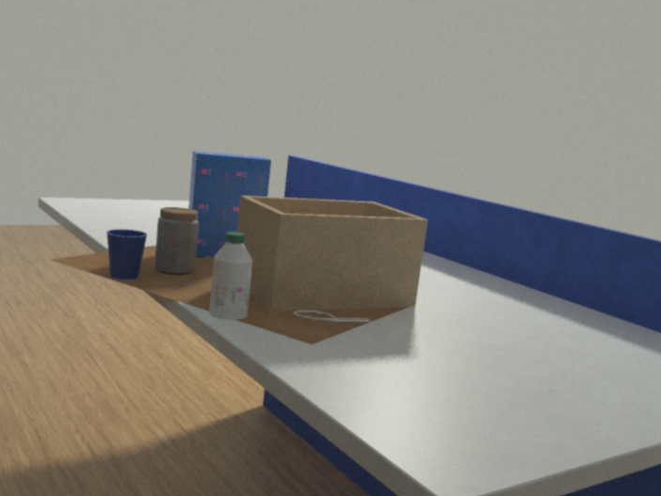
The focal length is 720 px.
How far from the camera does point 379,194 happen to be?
211.7 centimetres

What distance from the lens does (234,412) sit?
2.642 m

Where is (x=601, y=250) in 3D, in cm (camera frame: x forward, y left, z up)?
(149.9, -56.6, -0.6)

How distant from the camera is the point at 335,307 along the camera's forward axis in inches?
50.94

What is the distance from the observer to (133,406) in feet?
8.527

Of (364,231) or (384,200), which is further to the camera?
(384,200)

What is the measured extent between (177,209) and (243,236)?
1.009ft

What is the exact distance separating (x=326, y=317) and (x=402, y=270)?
7.61 inches

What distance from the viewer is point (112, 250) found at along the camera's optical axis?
1.315 meters

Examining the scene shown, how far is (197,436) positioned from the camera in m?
2.428

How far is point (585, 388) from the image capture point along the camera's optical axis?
1.038 m

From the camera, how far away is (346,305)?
1.303m

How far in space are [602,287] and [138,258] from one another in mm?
941

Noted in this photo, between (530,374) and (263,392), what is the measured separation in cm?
190.5

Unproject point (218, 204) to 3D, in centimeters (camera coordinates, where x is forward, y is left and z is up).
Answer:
(158.1, 24.6, 9.6)

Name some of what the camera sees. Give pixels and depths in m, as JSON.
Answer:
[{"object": "cup", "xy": [125, 252], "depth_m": 1.311}, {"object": "jar", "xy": [176, 241], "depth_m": 1.384}, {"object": "box", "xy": [223, 193], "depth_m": 1.579}, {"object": "bottle", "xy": [231, 280], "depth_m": 1.150}]
